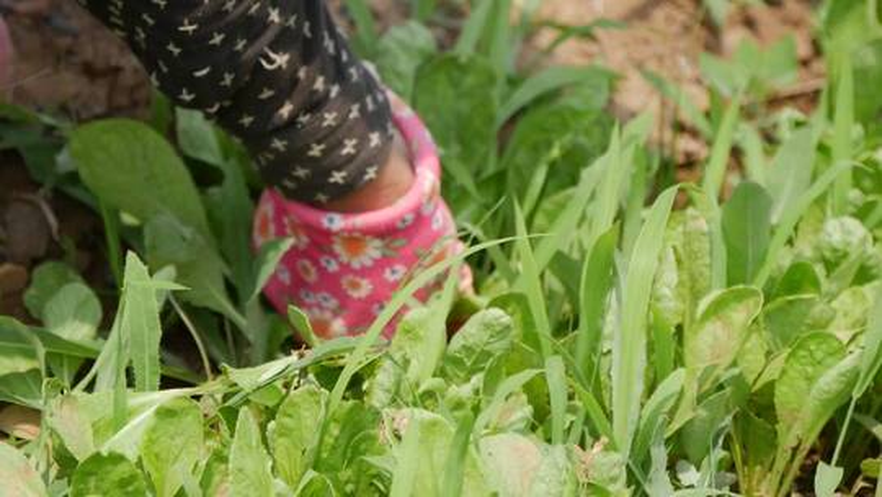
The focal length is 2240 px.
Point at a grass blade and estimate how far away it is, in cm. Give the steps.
Location: (636, 324)
Edges: (619, 448), (665, 190)
Apparent span = √((665 − 619)² + (448 − 190)²) = 262 px
True span ≈ 8.5 cm
Depth = focal length × true span ÷ apparent span = 2240 × 8.5 ÷ 262 = 72.7 cm
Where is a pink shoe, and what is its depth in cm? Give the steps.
Location: (361, 246)
Edges: (276, 308), (440, 185)
Apparent span = √((440 − 276)² + (308 − 185)²) = 205 px
True span ≈ 7.4 cm
Depth = focal length × true span ÷ apparent span = 2240 × 7.4 ÷ 205 = 80.9 cm
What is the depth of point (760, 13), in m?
1.022
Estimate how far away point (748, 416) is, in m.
0.766
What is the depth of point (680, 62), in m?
0.992
